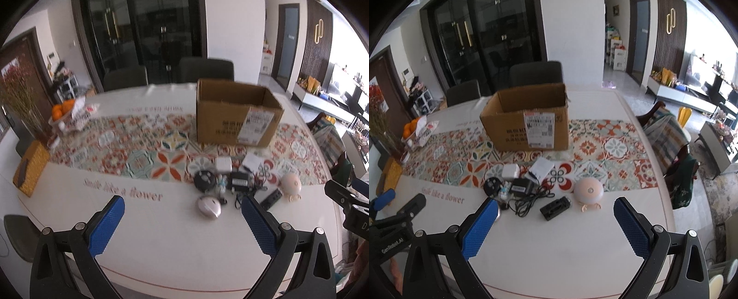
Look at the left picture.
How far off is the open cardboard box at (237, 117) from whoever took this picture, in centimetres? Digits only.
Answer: 32.7
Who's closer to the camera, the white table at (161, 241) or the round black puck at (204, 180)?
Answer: white table
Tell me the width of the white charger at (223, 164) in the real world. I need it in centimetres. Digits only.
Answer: 4.5
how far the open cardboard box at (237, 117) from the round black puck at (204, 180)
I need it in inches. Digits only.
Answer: 7.0
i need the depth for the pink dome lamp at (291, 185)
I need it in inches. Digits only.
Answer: 11.3
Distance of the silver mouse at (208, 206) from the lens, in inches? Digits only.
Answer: 11.3
